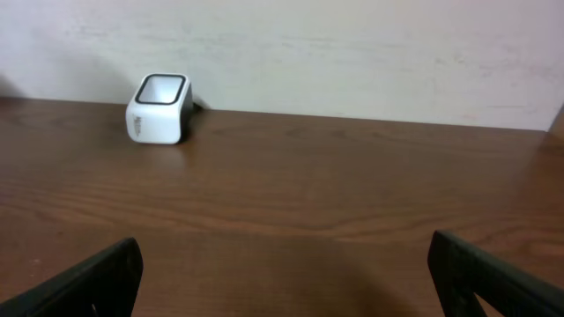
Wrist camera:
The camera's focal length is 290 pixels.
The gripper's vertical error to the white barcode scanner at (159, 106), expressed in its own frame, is 1.7 inches down.
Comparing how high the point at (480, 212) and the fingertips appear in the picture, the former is higher.
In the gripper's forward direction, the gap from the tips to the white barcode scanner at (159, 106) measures 14.7 inches.
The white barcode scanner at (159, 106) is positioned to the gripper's left.
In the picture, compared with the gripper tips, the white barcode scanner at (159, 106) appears higher.
